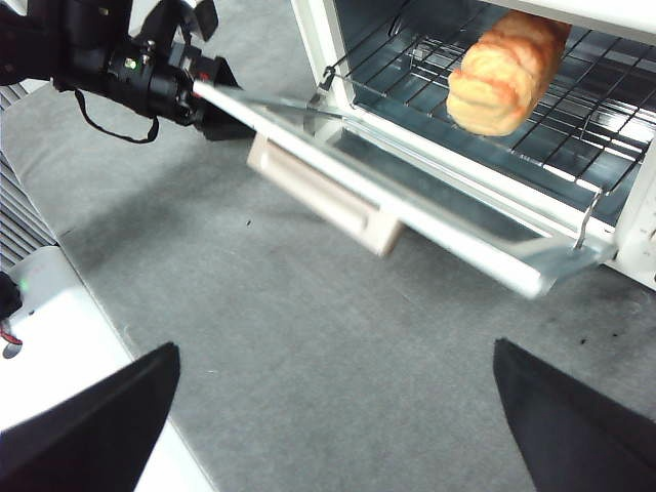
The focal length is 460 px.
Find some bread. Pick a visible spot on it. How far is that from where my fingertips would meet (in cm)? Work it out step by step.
Where the fingertips would meet: pixel (339, 355), depth: about 12.3 cm
Bread: pixel (501, 73), depth: about 30.4 cm
Ahead = object depth - fingertip depth = 30.4 - 12.3 = 18.1 cm
Right of the fingertips: about 10.7 cm
Down from the fingertips: about -14.2 cm
Distance = sqrt(ahead^2 + right^2 + down^2) = sqrt(18.1^2 + 10.7^2 + (-14.2)^2) = 25.4 cm
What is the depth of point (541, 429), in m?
0.098
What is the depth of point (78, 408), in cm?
8.7
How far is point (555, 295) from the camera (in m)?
0.354
